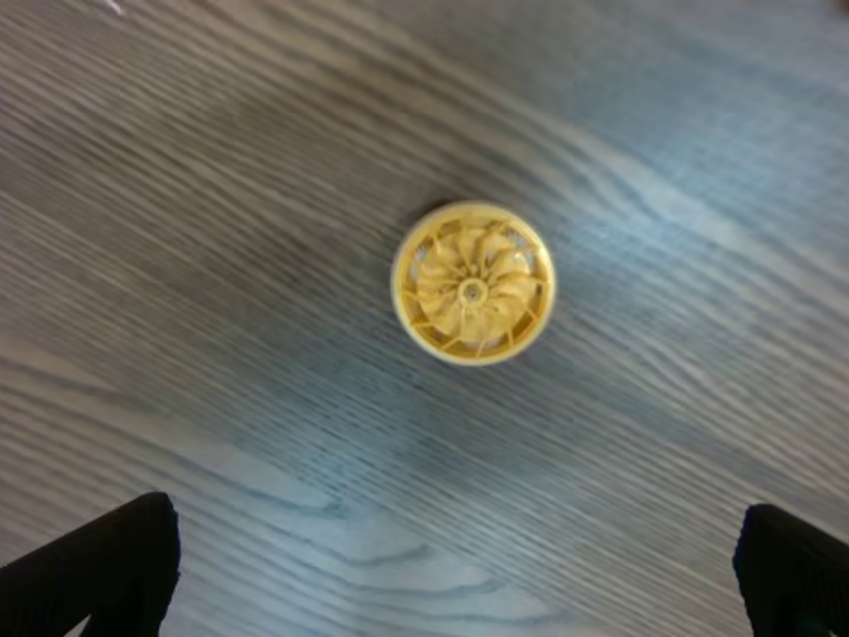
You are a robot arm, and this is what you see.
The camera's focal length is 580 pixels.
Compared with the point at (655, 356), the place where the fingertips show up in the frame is lower.
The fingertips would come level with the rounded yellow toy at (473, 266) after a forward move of 9.5 cm.
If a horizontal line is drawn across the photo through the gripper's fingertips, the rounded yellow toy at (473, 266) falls above it.
